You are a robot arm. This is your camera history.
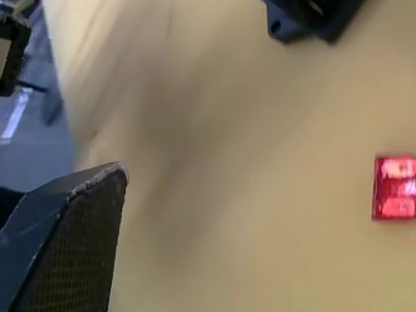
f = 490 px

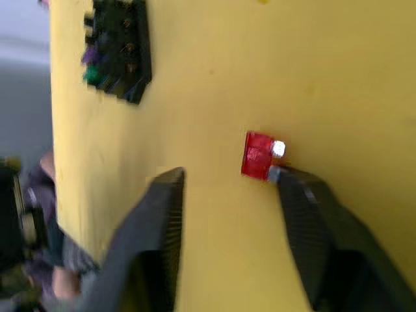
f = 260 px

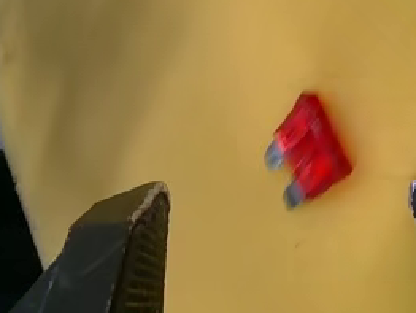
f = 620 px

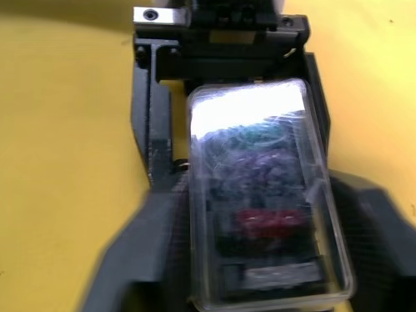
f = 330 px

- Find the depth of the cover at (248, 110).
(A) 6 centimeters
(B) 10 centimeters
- B
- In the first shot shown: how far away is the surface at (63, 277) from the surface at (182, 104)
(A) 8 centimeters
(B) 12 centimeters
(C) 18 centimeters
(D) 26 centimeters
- C
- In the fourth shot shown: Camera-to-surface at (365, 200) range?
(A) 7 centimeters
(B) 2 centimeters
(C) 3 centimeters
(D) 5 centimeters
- A
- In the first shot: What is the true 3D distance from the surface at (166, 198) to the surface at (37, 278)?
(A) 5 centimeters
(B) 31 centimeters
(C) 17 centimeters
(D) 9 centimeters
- C
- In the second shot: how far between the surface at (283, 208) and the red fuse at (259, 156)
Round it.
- 2 centimeters
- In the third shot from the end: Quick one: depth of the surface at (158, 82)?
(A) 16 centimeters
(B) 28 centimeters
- A
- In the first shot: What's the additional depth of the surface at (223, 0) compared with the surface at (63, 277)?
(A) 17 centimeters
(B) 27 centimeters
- A
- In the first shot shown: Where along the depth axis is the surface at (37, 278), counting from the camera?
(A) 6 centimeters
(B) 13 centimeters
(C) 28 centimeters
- A
